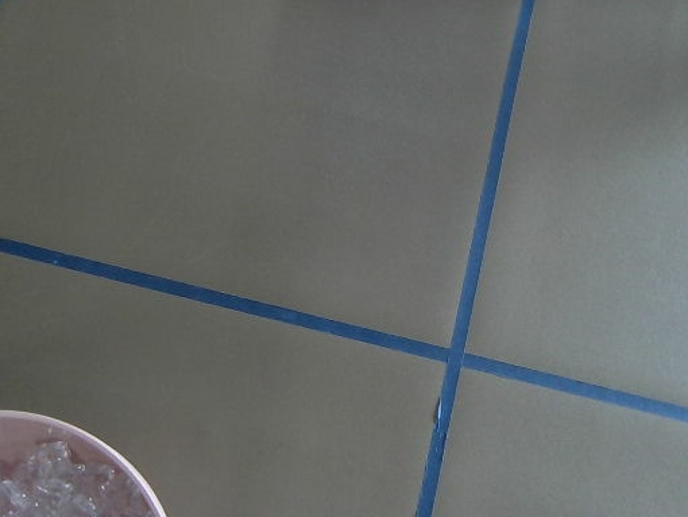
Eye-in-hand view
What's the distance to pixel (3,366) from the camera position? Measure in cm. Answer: 41.5 centimetres
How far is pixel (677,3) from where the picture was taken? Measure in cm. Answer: 51.7 centimetres
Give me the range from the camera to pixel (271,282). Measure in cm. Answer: 44.2 centimetres
